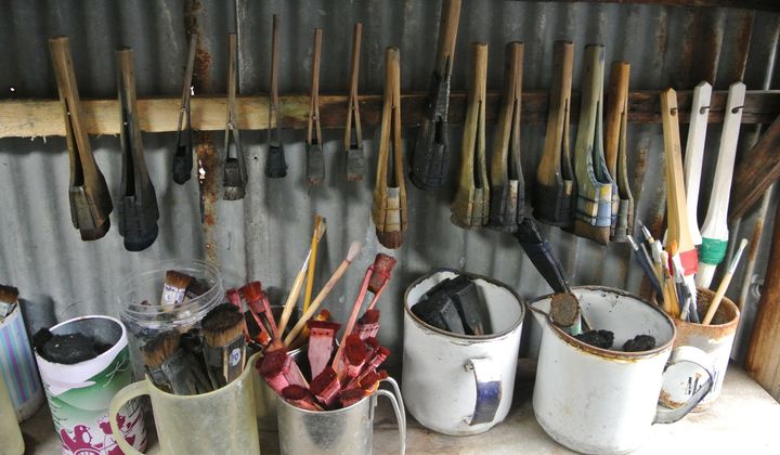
(1) What is the distance between the wide paintbrush seen at column 473, row 152 and the white enamel pot seen at column 462, row 361, measured point to point?
Solution: 7.7 inches.
(2) What is the distance between the bundle of brushes seen at column 328, row 355 and the spot at column 778, row 132, measured point to point?
Solution: 19.4 inches.
(3) What is the distance between the hanging paintbrush seen at column 722, row 189 and the spot at column 450, row 298, measured point to point?
Solution: 12.0 inches.
(4) What is the distance between the spot at column 767, row 57 and the spot at column 576, row 1, measured point to point?
Solution: 8.5 inches.
(5) Depth estimate for the wide paintbrush seen at column 473, row 152, please.
Solution: 38.7 inches.
